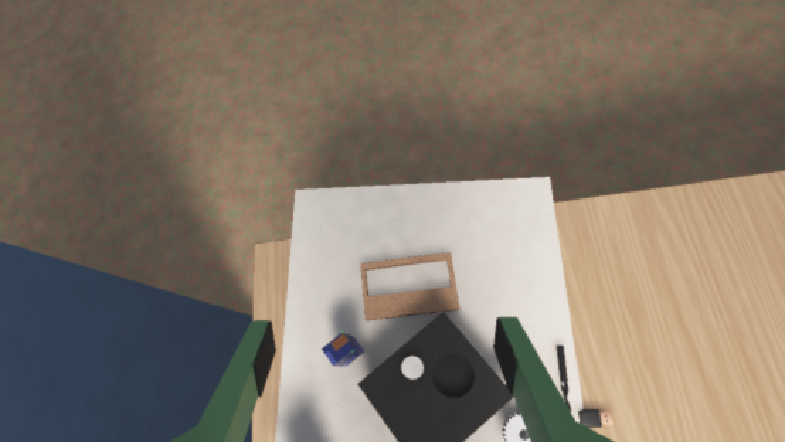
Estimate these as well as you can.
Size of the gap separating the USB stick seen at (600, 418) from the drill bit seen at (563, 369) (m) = 0.008
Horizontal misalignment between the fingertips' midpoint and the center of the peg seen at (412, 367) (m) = 0.013
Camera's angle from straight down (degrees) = 20
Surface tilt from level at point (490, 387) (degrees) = 0
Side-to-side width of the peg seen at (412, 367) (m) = 0.023
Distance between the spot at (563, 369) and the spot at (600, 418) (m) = 0.060
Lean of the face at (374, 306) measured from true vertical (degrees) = 90
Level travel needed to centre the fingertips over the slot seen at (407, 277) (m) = 0.103
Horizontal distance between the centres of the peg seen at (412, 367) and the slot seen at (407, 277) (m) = 0.109
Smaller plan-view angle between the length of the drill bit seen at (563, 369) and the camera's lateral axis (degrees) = 89
